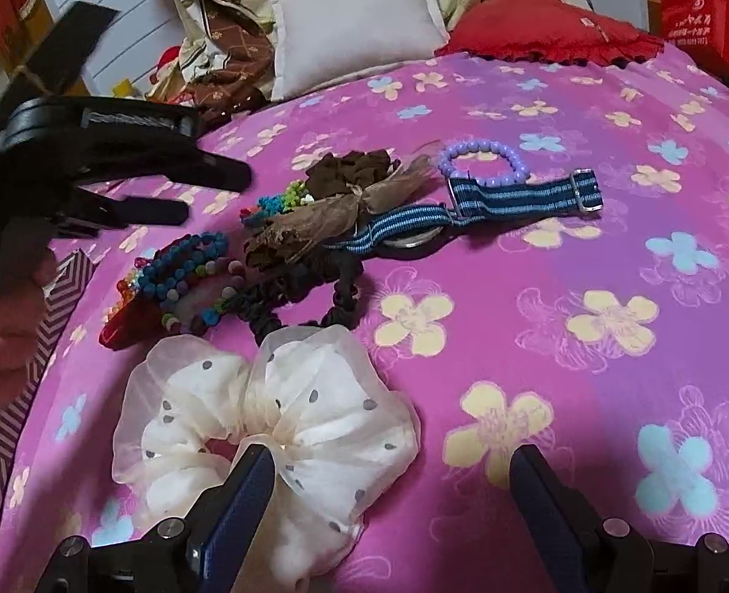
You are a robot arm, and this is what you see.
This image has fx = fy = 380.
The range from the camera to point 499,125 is 30 cm.
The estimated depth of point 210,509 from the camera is 7 cm.
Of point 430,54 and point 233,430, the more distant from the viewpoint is point 430,54.
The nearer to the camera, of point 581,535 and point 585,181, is point 581,535.
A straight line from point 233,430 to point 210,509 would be 5 cm long.
